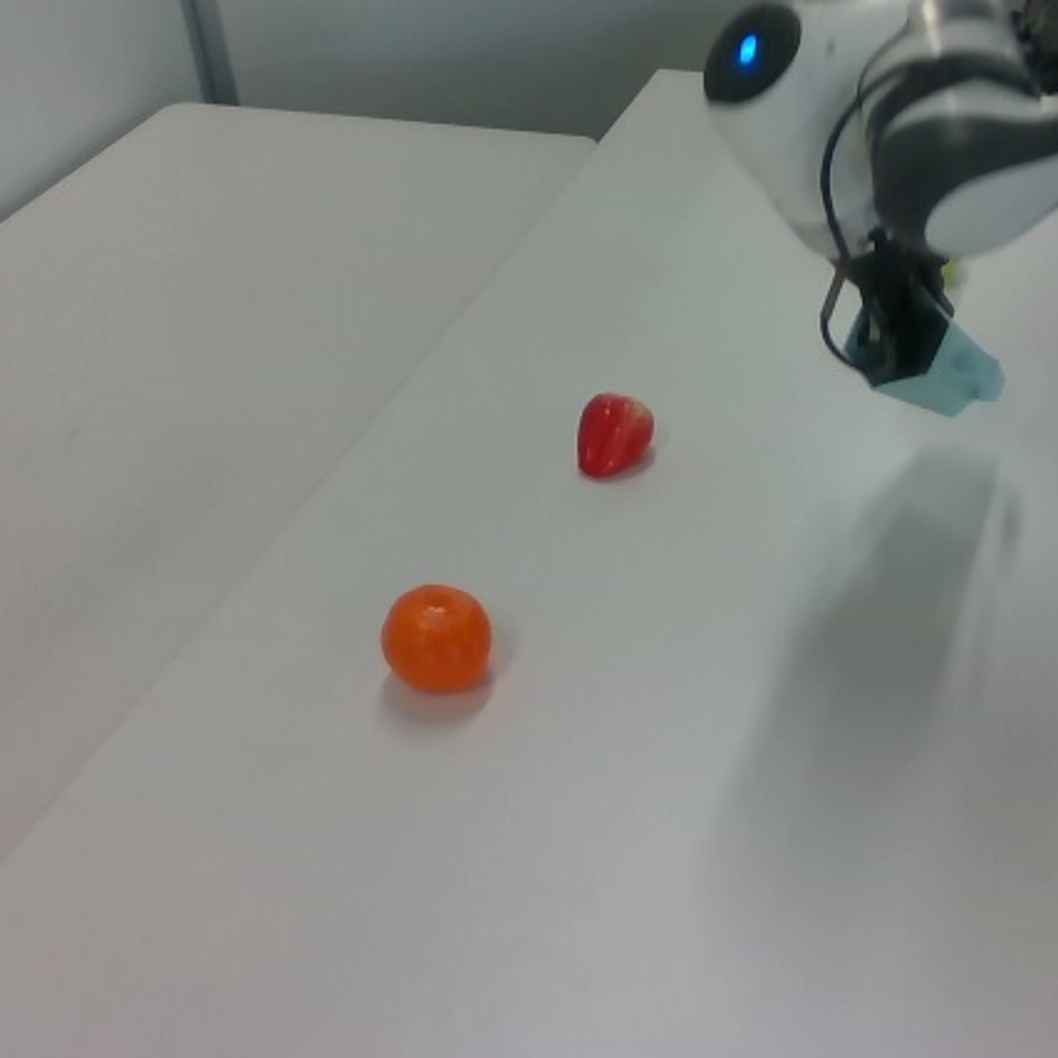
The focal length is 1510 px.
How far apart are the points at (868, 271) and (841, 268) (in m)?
0.020
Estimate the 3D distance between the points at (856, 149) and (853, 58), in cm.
6.3
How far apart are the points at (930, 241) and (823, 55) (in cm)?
12.3
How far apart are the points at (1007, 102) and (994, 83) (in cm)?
1.7
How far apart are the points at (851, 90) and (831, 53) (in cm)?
3.4
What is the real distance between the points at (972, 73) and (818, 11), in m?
0.097
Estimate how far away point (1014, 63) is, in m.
0.850
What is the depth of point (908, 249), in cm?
101.7
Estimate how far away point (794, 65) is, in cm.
85.5
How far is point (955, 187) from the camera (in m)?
0.819
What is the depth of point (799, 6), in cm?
86.8
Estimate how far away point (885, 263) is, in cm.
101.7
